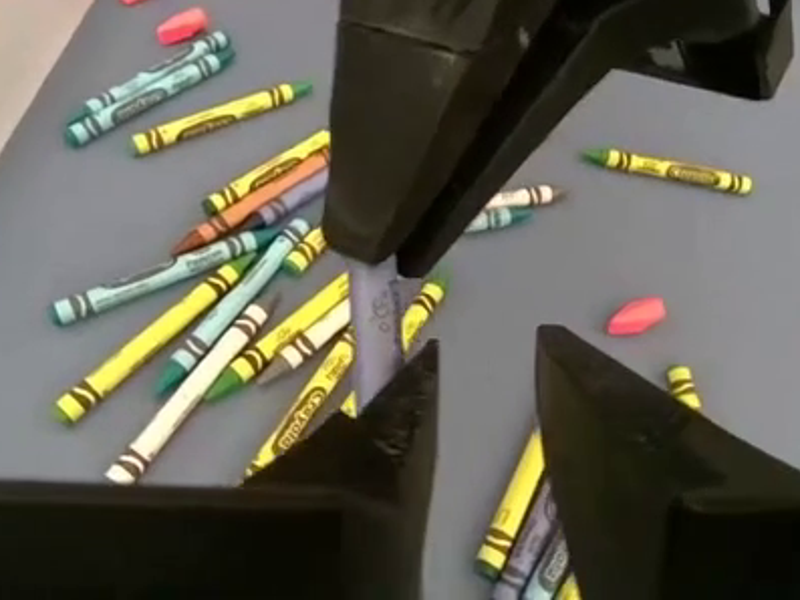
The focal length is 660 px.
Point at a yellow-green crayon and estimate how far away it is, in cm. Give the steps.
Pixel: (75, 401)
Edge pixels: (58, 417), (255, 257)
Size in pixels = √((255 − 58)² + (417 − 257)²) = 254 px
Real size ≈ 8.9 cm
Depth = focal length × real size / size in pixels = 660 × 8.9 / 254 = 23.1 cm
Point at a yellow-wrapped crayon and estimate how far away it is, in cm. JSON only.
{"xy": [281, 164], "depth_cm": 28.9}
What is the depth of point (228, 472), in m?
0.22
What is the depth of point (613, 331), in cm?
27.6
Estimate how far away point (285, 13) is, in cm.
35.4
